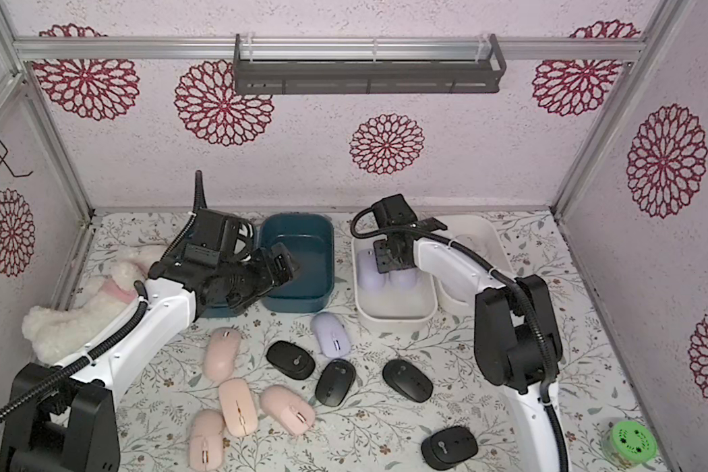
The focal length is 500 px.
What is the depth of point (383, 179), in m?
1.226
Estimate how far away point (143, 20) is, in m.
0.917
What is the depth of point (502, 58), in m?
0.901
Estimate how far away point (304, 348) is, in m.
0.986
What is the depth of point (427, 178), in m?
1.224
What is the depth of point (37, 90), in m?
1.007
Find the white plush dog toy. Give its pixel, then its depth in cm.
(38, 323), 95.3 cm
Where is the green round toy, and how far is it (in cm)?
(630, 442), 83.0 cm
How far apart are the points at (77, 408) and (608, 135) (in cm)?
114.2
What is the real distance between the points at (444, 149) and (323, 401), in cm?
63.6
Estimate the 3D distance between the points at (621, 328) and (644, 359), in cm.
8.7
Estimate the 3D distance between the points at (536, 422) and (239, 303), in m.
0.453
